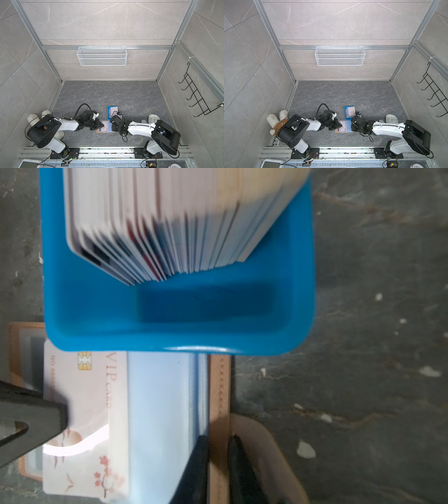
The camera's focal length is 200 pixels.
Prompt: How long is a straight line from the fingertips to the stacked credit cards seen at (164,218), in cm? A rough figure will do. Format: JSON
Response: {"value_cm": 9}

